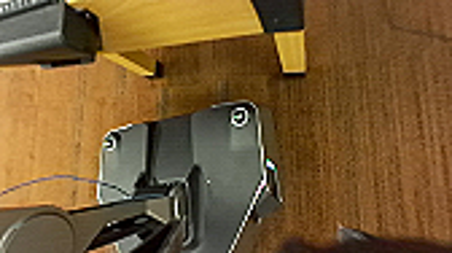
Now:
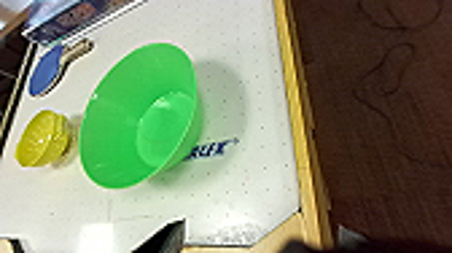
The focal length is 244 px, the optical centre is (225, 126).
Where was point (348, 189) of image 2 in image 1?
[326, 57]
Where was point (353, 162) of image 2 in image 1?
[337, 31]
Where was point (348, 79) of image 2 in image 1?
out of view
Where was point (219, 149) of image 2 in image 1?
out of view
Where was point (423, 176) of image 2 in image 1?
[399, 44]
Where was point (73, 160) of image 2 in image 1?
out of view
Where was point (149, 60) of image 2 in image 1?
out of view
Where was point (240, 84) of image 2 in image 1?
out of view
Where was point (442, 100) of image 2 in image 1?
out of view
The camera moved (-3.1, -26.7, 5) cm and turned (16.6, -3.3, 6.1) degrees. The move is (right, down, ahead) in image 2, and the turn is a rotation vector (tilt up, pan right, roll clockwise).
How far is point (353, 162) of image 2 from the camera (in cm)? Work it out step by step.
Same point in image 1: (337, 31)
Lens distortion: small
With the camera's turn undone = (337, 31) rotated by (-16.6, 3.3, -6.1) degrees = (339, 93)
Parallax in y = 93 − 162 = -69 px
Pixels from centre = 93 − 126 = -33 px
Depth = (focal length × move down − pixels from centre × move ahead) / parallax = (244 × (-26.7) − (-33) × 5) / (-69) = (-6514.8 − (-165)) / (-69) = -6349.8 / (-69) = 92.0 cm
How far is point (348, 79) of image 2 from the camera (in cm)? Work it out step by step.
Same point in image 1: out of view, so can't triangulate
Depth by eye ≈ 102.7 cm
